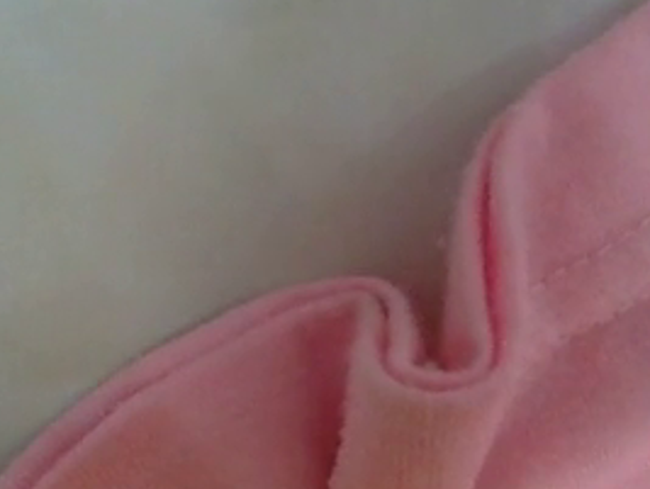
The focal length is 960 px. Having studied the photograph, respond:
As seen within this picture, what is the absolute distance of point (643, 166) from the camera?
0.324ft

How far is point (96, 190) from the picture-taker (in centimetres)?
8.1

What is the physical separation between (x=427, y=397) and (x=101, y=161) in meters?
0.036

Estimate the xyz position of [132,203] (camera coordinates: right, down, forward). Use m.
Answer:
(-0.016, -0.003, 0.082)

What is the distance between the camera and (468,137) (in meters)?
0.093

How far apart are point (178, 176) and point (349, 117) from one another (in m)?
0.017

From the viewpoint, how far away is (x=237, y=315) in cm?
8.7

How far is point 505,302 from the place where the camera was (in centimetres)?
9.3

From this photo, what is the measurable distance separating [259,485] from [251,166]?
0.095ft

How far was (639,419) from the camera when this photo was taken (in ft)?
0.334

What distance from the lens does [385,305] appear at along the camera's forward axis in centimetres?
9.0

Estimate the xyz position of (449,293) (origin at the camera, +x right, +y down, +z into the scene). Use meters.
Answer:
(0.012, 0.005, 0.092)

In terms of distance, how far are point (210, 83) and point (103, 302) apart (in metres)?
0.021

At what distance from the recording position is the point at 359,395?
88 mm

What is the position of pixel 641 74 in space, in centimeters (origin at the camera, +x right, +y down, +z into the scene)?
(3.2, -1.7, 9.7)

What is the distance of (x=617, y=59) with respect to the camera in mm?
96

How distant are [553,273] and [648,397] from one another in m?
0.018
